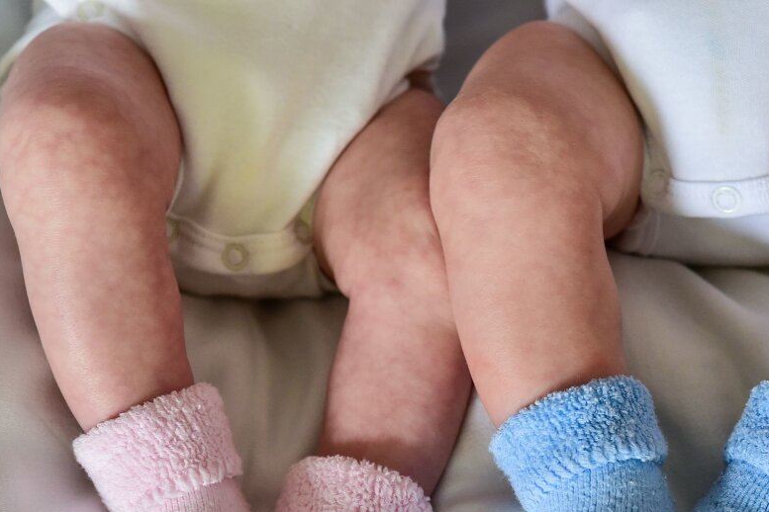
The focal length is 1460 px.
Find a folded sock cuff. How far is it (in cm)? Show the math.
Location: (577, 435)
Edge pixels: (498, 466), (651, 407)
Size in pixels = √((651 - 498)² + (466 - 407)²) = 164 px
Real size ≈ 4.8 cm
Depth = focal length × real size / size in pixels = 1460 × 4.8 / 164 = 42.7 cm
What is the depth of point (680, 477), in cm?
47.0
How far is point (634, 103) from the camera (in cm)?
50.4
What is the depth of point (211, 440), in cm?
44.0
